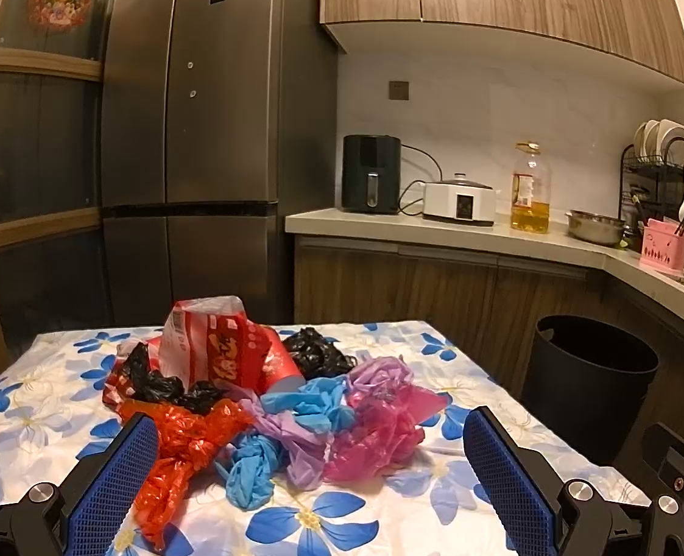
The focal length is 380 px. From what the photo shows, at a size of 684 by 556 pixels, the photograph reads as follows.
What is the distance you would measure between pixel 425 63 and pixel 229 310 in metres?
1.52

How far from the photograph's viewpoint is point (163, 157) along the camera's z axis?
3.376 feet

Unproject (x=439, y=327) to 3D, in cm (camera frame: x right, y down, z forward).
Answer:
(29.4, 14.4, 108.5)

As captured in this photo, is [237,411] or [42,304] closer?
[237,411]

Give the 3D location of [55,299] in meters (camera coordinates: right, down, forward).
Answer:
(-1.021, 0.053, 1.043)

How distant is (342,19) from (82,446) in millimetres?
1420

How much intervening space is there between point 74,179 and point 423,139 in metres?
1.41

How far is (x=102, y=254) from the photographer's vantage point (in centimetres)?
124.6

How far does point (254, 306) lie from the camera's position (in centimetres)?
107.8

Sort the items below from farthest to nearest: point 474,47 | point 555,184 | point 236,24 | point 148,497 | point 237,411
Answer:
point 555,184
point 474,47
point 236,24
point 237,411
point 148,497

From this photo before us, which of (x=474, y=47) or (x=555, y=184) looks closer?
(x=474, y=47)

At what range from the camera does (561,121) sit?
1.31 meters

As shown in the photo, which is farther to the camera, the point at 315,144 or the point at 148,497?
the point at 315,144

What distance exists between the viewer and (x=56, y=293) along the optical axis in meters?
1.05

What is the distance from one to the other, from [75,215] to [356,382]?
1.24 m

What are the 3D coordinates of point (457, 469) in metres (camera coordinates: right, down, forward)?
(0.117, 0.183, 0.316)

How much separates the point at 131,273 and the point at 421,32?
139.3 cm

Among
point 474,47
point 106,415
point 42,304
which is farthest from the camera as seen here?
point 474,47

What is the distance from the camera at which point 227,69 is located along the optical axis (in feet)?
3.00

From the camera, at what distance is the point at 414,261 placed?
1063 millimetres

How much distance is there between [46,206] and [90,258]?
28.8 centimetres

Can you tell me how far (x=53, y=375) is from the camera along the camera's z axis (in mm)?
386

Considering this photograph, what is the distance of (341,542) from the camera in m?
0.23
